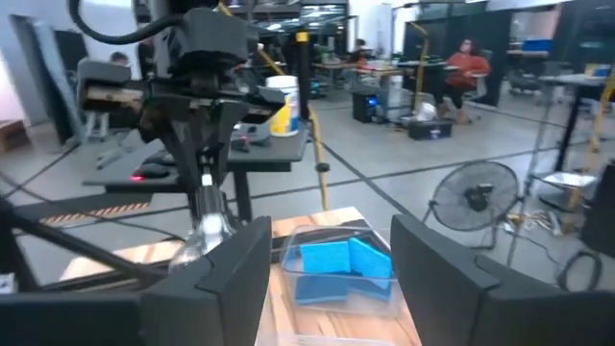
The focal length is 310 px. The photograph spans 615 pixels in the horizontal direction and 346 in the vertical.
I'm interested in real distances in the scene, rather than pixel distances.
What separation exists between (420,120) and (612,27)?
8.392 feet

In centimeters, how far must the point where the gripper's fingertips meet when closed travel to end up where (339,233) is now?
68.0

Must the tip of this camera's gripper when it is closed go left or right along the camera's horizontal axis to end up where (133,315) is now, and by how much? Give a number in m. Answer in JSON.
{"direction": "left", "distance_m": 0.030}

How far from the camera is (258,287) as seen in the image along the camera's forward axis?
85 mm

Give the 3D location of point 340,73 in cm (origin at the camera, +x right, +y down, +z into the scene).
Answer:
(72.9, -206.7, 631.7)

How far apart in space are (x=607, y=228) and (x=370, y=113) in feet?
12.231

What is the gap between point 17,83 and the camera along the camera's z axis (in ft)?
15.891

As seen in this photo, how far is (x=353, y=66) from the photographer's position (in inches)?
223.40

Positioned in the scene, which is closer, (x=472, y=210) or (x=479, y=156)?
(x=472, y=210)

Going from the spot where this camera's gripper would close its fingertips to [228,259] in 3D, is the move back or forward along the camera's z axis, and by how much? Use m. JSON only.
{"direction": "back", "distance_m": 0.038}

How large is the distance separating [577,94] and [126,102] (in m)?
3.225

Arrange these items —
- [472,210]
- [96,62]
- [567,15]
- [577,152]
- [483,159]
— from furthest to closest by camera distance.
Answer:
[483,159]
[577,152]
[567,15]
[472,210]
[96,62]

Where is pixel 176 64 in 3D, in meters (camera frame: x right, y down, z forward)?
(-0.109, -0.093, 0.261)

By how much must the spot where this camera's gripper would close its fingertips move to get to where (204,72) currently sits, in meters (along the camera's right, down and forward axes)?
(-0.102, -0.111, 0.172)

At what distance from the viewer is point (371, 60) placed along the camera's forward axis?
5.585 m

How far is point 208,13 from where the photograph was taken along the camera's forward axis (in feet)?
0.796

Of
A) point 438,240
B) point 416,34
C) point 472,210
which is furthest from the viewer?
point 416,34

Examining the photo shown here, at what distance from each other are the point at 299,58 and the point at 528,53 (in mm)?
5769

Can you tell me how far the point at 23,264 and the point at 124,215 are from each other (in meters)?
2.391

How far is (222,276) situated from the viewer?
0.063 meters

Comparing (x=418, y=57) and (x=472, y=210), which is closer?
(x=472, y=210)

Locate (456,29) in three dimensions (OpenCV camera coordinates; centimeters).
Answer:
(232.5, -222.7, 470.3)

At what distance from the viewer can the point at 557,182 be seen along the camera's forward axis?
2521mm

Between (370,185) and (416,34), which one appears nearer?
(370,185)

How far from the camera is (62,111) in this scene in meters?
4.840

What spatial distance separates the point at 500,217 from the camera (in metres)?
2.012

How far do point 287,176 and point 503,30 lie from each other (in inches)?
159.89
